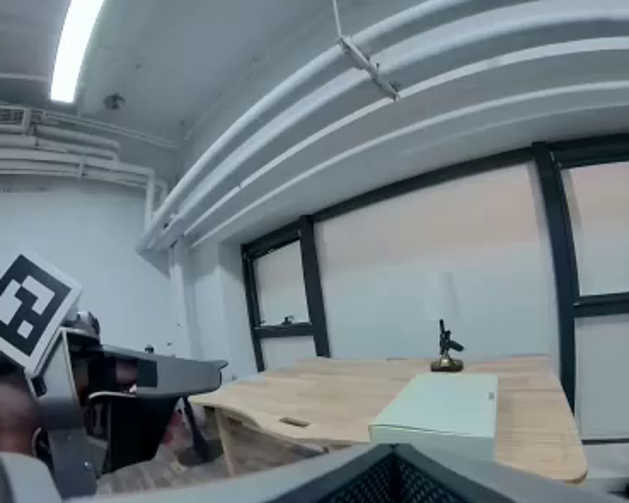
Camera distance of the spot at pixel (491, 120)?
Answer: 97 cm.
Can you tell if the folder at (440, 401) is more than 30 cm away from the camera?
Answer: Yes.
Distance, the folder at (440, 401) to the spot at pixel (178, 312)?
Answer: 285 cm.
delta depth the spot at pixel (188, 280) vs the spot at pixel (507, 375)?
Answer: 222 cm.
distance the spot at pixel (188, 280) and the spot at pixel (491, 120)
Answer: 291 cm.
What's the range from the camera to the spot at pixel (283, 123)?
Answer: 136 cm.
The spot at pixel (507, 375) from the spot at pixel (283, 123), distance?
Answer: 149 cm.
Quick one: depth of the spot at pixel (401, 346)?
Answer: 147 cm.
